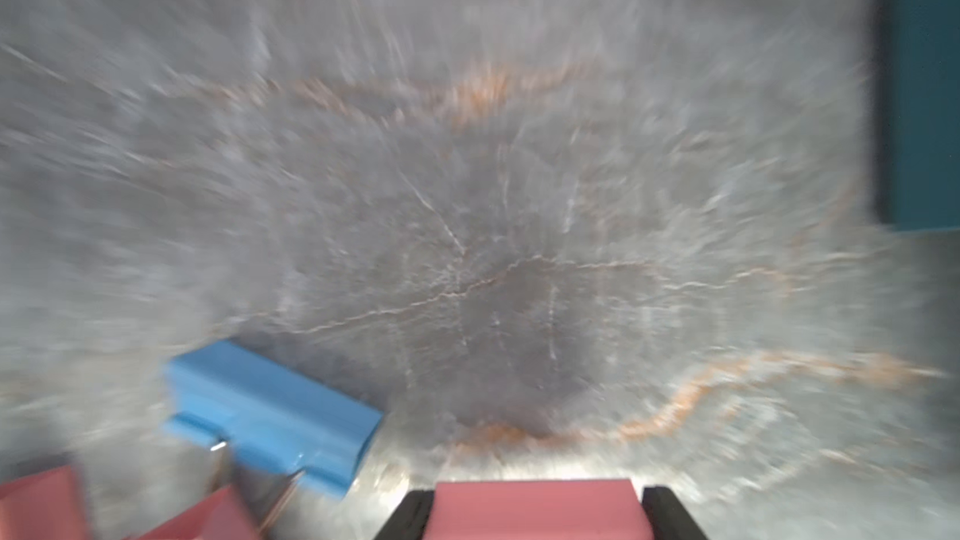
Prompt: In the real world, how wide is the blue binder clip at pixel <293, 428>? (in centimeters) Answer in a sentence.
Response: Side to side, the width of the blue binder clip at pixel <293, 428> is about 3.0 cm.

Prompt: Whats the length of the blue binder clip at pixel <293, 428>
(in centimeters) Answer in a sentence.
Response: From one end to the other, the blue binder clip at pixel <293, 428> is roughly 5.2 cm.

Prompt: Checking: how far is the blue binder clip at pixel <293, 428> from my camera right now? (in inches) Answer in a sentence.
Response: The blue binder clip at pixel <293, 428> lies at roughly 4.0 in from the camera.

